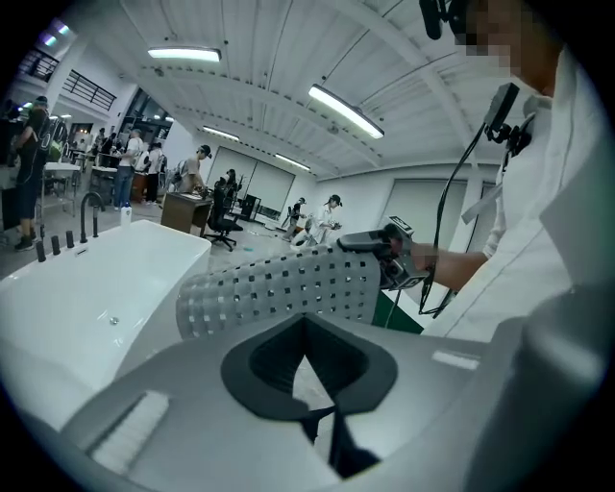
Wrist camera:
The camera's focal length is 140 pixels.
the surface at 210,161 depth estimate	4.68 metres
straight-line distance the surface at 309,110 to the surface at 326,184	3.54 metres
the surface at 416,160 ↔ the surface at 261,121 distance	3.61 metres
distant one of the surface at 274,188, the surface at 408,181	the surface at 274,188
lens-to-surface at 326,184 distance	5.49 metres
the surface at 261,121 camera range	2.93 metres
